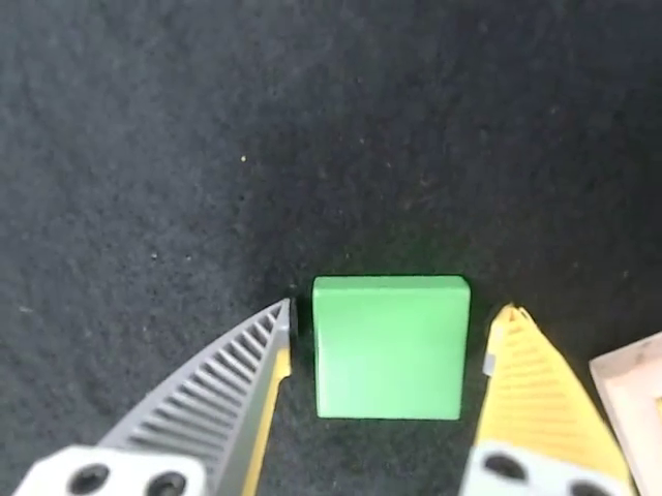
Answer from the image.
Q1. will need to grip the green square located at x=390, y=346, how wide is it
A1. about 0.036 metres

